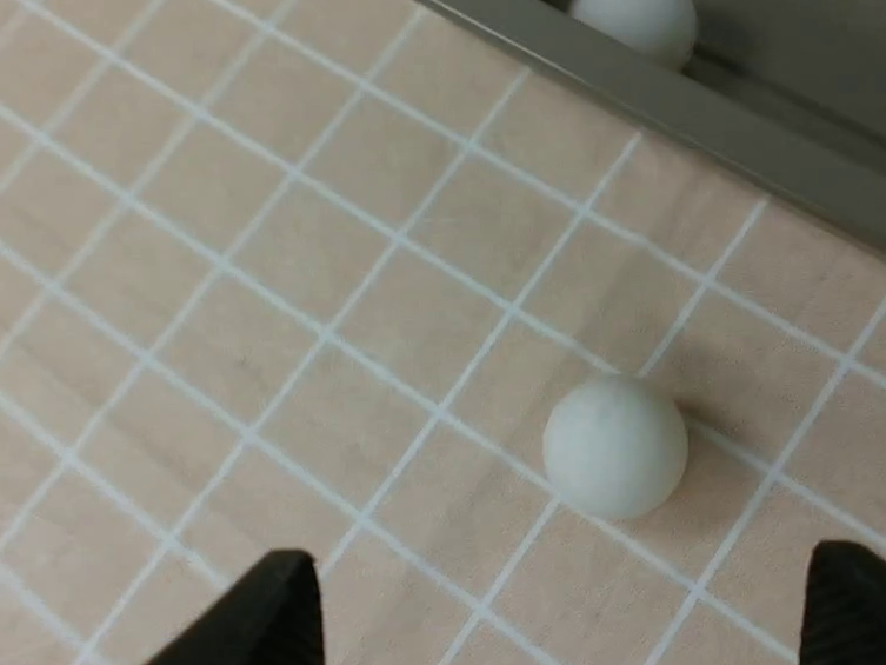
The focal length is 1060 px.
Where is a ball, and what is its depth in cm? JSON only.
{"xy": [617, 430], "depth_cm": 28.1}
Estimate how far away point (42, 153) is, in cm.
39.5
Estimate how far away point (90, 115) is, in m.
0.397
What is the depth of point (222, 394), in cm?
34.8
